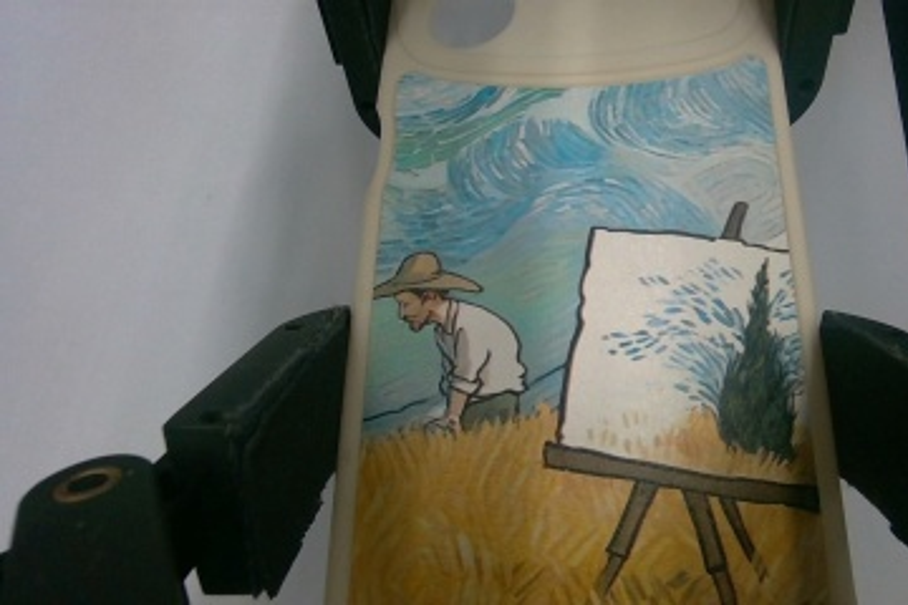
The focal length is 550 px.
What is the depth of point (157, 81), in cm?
22.5
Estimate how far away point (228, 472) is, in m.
0.060
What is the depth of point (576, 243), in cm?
8.5
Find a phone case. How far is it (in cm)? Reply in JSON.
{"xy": [588, 462], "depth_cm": 7.6}
